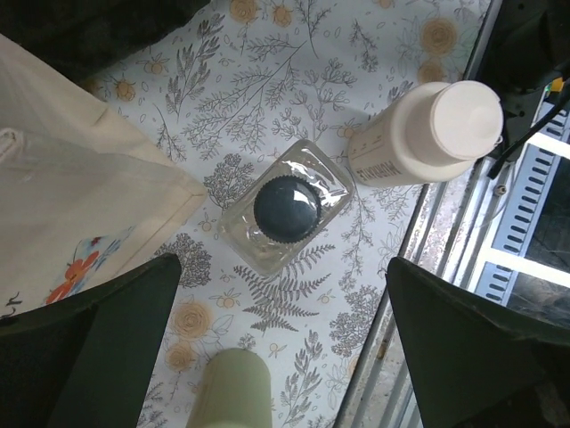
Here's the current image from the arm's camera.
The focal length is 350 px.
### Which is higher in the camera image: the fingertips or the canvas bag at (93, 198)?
The canvas bag at (93, 198).

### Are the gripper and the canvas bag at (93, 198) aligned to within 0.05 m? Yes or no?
No.

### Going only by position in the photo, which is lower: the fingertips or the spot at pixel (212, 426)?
The spot at pixel (212, 426).

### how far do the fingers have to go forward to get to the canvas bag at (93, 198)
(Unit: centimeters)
5.0

